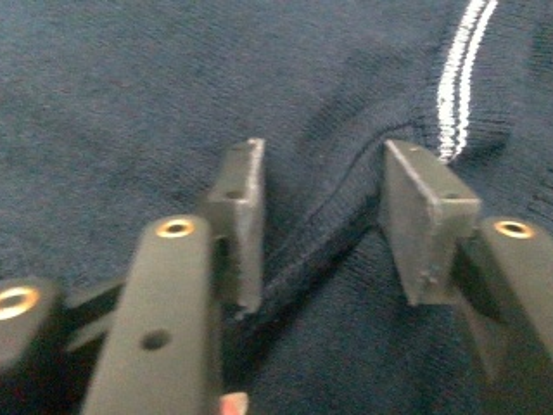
Distance of the sweater at 106,104 relative to pixel 261,87? (Unit: cm) Digits only.

5.4

From where this photo was taken, how far away is pixel 192,319? (Unit: cm) Digits only.

5.8

Can you tell how far the sweater at 106,104 is from the camera? (Unit: cm) Digits only.

13.2

How far is pixel 80,180 from where the picture was taken? (Unit: cm) Digits only.

12.3

What distance is pixel 279,192 from the camera at? (Unit: cm) Digits only.

12.0

Quick one: pixel 139,303 or pixel 503,153, which is farther out from the camera?

pixel 503,153

Range to pixel 261,87? (Unit: cm) Digits only.

13.3

i need the depth for pixel 514,185
(Unit: cm) Digits only.

12.1

